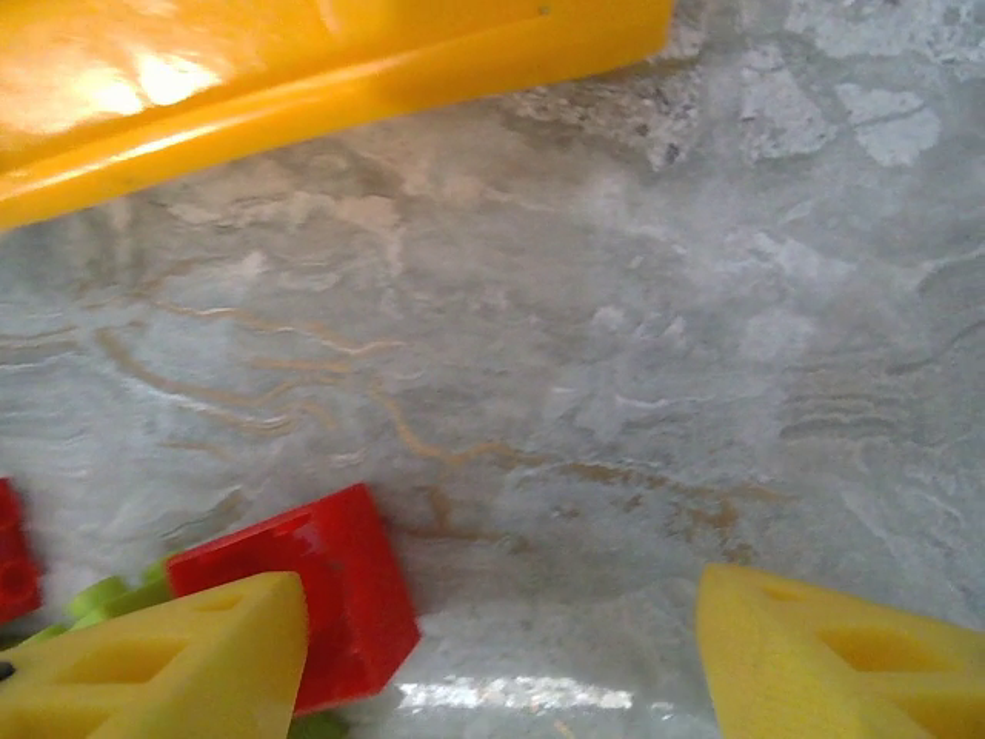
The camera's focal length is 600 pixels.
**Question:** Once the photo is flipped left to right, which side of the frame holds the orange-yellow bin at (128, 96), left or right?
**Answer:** right

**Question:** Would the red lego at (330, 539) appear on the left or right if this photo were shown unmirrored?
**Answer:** left

